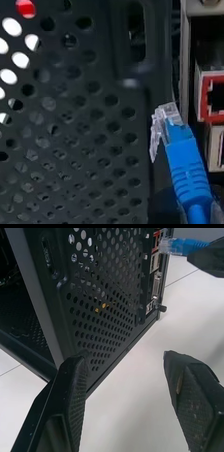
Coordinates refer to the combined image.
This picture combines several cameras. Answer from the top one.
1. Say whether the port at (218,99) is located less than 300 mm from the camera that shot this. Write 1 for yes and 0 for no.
1
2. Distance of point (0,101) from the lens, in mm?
I'd estimate 130 mm.
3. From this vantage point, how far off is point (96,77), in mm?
Maybe 125 mm.
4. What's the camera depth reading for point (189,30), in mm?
126 mm.
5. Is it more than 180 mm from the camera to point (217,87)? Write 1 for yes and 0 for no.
0
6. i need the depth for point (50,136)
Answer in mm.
Maybe 136 mm.
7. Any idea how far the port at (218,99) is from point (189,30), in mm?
About 23 mm.
